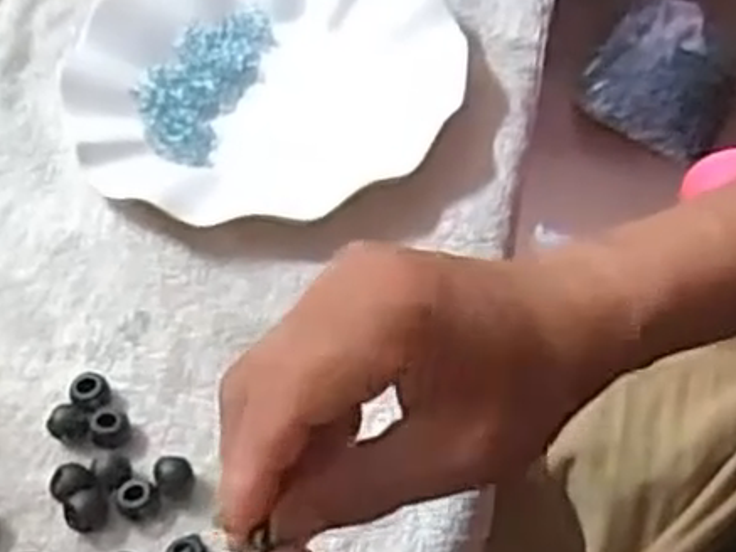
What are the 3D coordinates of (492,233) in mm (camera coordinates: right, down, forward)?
(55, -19, 506)

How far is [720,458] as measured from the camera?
18.33 inches

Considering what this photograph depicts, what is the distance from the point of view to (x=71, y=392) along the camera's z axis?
1.493ft

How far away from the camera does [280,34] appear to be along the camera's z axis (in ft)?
1.89

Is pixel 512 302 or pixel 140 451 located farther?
pixel 140 451

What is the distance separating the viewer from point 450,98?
0.54 m

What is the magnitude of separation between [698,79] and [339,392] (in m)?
0.96

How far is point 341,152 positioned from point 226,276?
85mm

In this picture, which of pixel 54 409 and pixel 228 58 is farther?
pixel 228 58

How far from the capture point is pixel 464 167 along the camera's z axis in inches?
20.55

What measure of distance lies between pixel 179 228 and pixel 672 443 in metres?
0.23

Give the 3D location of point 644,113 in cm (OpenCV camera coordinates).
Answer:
(28.6, -16.8, 118.0)

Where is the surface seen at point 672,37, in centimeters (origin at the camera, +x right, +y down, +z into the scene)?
(29.7, -23.2, 110.9)

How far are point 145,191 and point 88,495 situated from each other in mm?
139

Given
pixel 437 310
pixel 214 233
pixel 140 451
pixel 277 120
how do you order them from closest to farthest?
pixel 437 310, pixel 140 451, pixel 214 233, pixel 277 120

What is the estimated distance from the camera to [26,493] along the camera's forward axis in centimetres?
44.3

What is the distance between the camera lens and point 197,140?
530 mm

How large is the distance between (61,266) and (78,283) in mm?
13

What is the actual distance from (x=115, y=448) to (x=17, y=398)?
53 millimetres

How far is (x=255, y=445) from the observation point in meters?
0.31

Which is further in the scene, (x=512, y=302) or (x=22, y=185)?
(x=22, y=185)

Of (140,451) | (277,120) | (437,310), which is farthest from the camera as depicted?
(277,120)

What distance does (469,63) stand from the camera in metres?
0.55
